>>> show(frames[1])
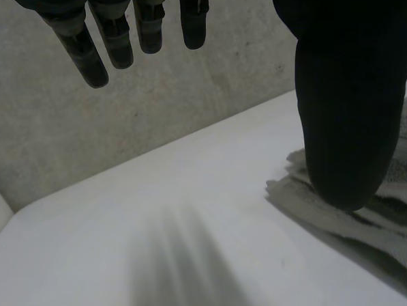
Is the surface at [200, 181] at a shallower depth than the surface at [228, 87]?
yes
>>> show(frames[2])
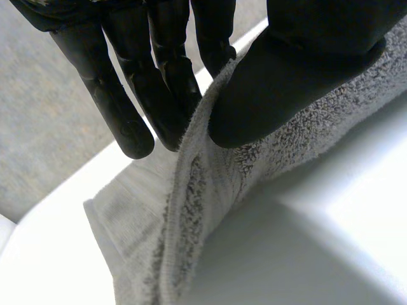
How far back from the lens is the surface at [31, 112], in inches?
22.5 inches
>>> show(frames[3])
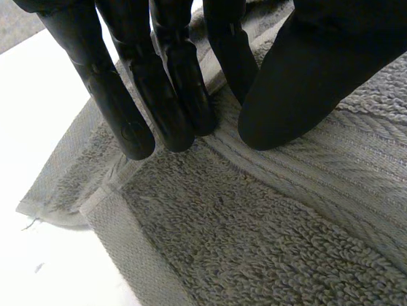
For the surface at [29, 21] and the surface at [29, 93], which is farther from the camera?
the surface at [29, 21]
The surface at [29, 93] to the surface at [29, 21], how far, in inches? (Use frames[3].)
9.0 inches
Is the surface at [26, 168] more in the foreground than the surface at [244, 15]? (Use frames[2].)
yes
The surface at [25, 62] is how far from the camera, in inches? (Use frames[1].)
22.7 inches
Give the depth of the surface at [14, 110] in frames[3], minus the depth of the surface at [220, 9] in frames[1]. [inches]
-9.5 inches
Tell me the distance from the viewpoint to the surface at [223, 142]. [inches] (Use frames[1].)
24.6 inches
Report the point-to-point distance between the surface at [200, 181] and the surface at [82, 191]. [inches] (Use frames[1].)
11.8 inches
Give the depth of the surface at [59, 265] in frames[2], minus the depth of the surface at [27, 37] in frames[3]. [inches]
-7.9 inches
